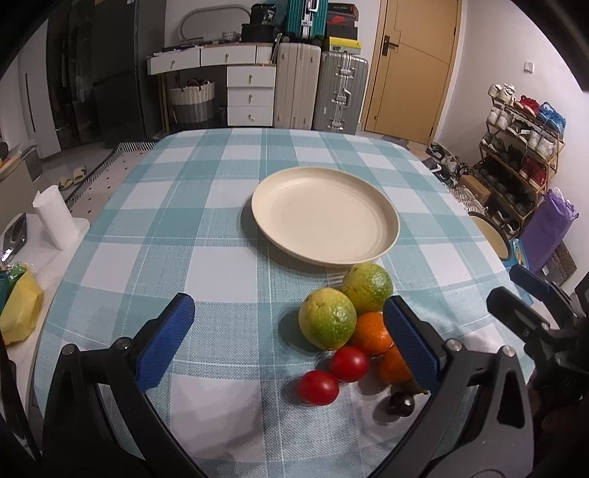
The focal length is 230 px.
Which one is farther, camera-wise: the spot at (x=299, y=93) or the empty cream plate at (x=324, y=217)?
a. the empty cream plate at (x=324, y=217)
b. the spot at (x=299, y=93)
b
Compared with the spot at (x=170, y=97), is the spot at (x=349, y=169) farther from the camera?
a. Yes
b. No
b
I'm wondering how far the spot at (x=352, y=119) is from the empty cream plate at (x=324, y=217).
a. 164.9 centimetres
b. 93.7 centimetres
a
